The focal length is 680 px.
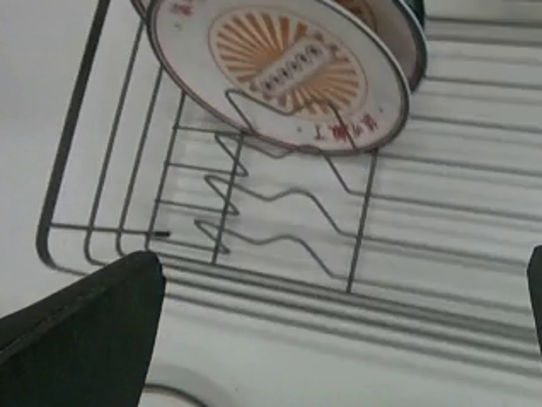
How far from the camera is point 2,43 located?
675 millimetres

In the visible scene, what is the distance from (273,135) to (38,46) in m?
0.270

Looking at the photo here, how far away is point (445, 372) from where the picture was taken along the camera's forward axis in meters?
0.452

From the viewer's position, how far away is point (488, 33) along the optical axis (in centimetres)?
47.9

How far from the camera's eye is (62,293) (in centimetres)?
12.2

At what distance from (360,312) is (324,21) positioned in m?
0.210

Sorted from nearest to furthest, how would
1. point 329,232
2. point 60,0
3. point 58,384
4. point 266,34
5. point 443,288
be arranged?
1. point 58,384
2. point 266,34
3. point 443,288
4. point 329,232
5. point 60,0

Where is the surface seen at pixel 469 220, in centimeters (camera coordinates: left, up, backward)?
(-14.0, -1.2, -46.2)

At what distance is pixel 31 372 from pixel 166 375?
0.456m

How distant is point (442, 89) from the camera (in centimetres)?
48.6

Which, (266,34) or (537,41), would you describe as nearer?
(266,34)

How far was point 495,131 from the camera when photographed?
46.5 cm

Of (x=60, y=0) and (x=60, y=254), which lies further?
(x=60, y=0)

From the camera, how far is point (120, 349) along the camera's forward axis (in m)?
0.131

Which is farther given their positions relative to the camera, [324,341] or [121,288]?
[324,341]

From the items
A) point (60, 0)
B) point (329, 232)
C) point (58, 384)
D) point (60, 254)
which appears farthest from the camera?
point (60, 0)

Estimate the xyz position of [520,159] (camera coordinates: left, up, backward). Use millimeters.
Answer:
(-175, 31, -455)

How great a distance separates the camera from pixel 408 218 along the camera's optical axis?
0.480 meters

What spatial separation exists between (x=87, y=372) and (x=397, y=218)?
387 millimetres

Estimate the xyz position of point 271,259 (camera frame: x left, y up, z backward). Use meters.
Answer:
(-0.002, -0.042, -0.519)

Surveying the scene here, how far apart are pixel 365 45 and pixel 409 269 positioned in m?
0.169

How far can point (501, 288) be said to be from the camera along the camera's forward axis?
445mm

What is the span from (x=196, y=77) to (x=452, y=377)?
274mm
